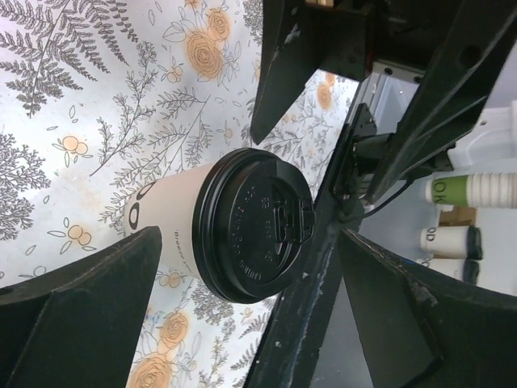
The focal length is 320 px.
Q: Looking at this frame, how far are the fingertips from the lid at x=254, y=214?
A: 2.2 cm
